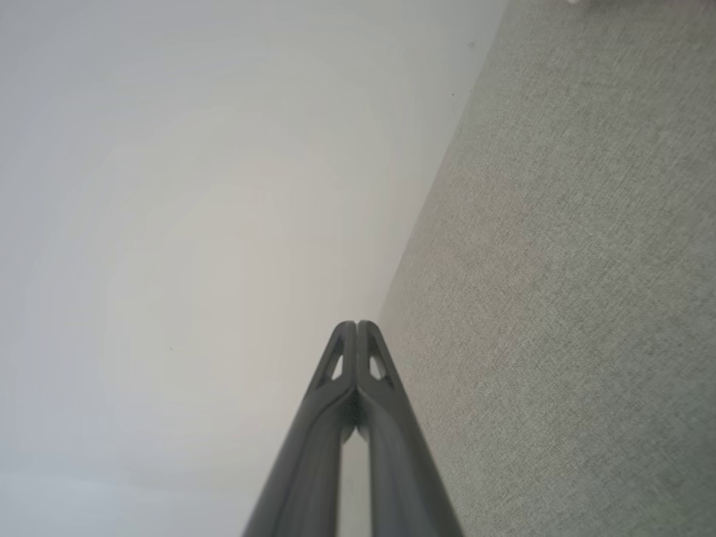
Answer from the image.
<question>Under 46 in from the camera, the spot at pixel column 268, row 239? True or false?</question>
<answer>True</answer>
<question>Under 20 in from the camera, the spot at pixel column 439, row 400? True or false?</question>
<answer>True</answer>
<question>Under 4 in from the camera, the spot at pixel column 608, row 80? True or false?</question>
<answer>False</answer>
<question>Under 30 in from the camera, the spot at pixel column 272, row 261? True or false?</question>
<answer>True</answer>
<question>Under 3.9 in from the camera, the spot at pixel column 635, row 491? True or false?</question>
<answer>False</answer>
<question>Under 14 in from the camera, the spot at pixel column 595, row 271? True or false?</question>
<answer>True</answer>
